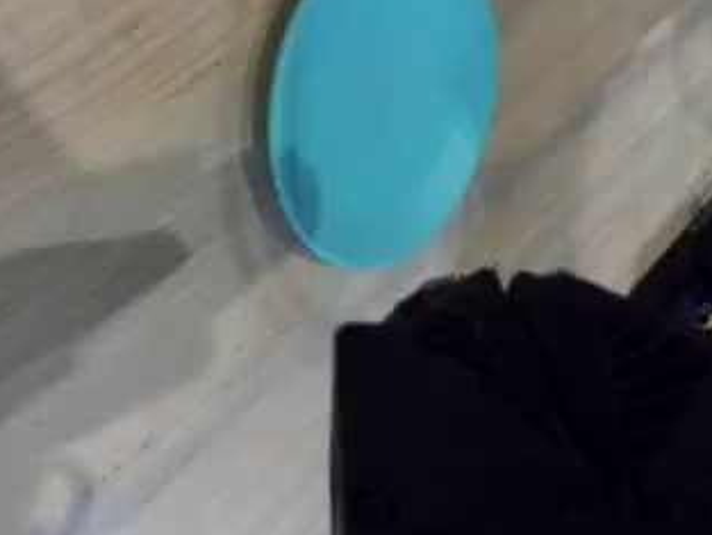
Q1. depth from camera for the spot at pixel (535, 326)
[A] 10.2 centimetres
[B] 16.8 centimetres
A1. B

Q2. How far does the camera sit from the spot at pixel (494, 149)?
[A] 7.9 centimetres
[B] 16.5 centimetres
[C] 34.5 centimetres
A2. C

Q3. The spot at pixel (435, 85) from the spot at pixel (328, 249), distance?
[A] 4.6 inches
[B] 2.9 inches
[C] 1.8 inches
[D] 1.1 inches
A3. B

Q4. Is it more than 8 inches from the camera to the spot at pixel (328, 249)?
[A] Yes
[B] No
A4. A

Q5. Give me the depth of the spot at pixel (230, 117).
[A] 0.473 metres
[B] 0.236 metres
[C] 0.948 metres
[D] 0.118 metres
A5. B

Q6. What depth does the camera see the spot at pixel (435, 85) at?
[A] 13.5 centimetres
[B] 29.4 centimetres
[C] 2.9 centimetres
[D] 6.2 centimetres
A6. B

